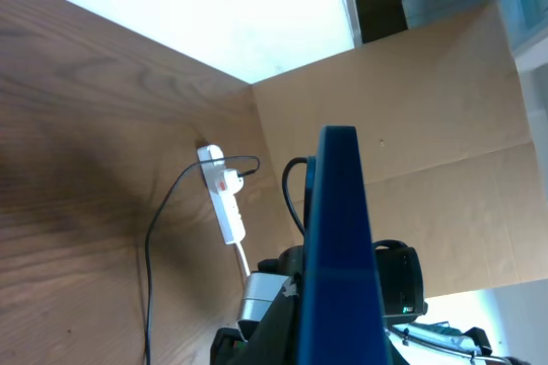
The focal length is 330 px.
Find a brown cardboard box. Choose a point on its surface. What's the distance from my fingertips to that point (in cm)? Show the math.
Where the fingertips would meet: at (321, 299), depth ~ 9.5 cm
Brown cardboard box: at (421, 87), depth ~ 96.4 cm
Ahead = object depth - fingertip depth = 96.4 - 9.5 = 86.9 cm
Right of the fingertips ~ 28.6 cm
Down from the fingertips ~ -31.3 cm
Straight-line distance = sqrt(ahead**2 + right**2 + down**2) = sqrt(86.9**2 + 28.6**2 + (-31.3)**2) = 96.7 cm
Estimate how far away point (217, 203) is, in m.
0.669
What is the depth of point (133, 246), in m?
0.446
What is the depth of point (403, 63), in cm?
96.4
